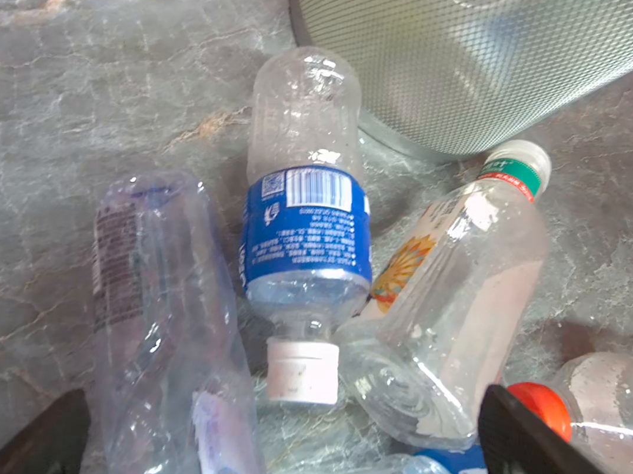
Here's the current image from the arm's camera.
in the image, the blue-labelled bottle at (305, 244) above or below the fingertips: above
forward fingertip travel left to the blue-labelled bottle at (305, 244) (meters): 0.076
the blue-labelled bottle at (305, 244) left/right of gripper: right
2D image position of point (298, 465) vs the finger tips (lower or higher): lower
